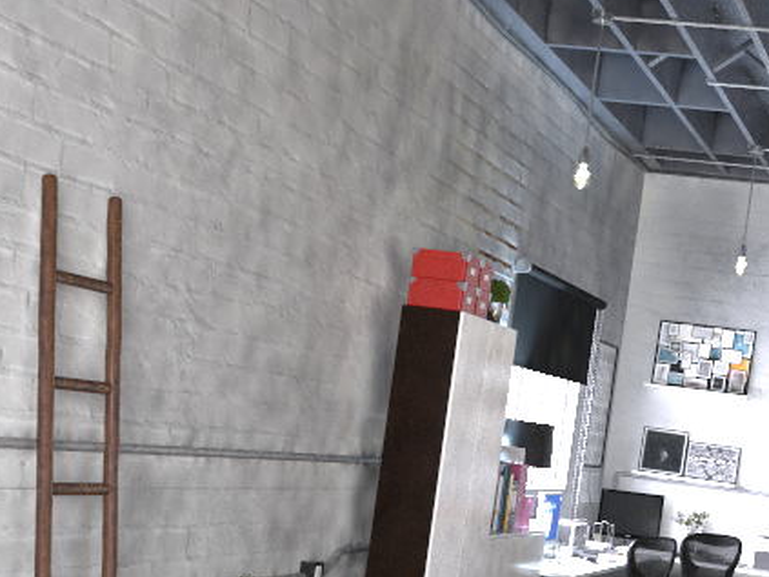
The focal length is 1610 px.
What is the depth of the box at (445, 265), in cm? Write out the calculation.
Opposite edges: (412, 262), (479, 271)
Real size ≈ 30.4 cm
Apparent size = √((479 − 412)² + (271 − 262)²) = 68 px
Depth = focal length × real size ÷ apparent size = 1610 × 30.4 ÷ 68 = 719.8 cm
